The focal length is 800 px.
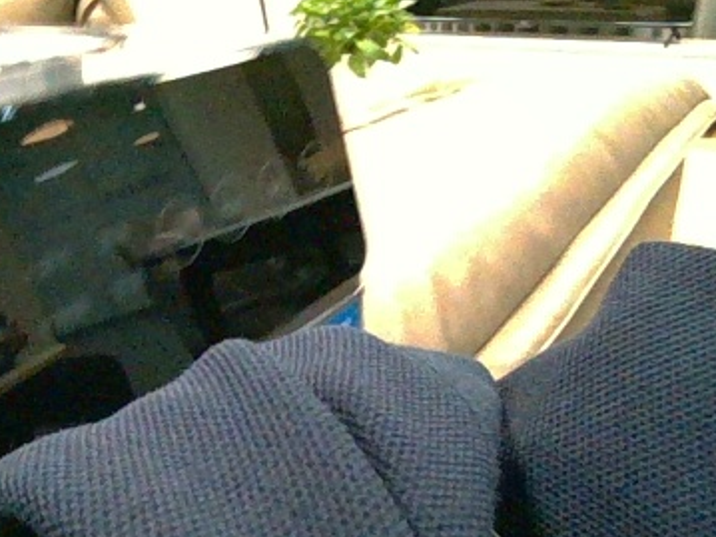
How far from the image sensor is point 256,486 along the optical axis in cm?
6.6

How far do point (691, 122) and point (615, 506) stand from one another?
119.5cm

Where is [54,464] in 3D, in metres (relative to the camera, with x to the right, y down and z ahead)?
(-0.027, 0.017, 0.068)

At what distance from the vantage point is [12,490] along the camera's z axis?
67 mm

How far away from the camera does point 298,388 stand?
2.95 inches

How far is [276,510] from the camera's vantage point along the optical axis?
64 millimetres

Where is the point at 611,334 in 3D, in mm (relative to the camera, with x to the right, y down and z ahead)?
(29, 8, 95)

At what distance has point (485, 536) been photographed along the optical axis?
0.235ft

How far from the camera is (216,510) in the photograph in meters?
0.064

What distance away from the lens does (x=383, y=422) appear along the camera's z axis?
7.6 cm

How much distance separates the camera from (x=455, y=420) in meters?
0.078

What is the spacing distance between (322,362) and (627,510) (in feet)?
0.114

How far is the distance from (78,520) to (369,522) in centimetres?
2.4

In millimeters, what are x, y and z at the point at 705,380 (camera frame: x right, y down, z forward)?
(36, 12, 89)

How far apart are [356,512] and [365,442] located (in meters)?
0.011

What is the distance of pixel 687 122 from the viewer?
3.821 ft
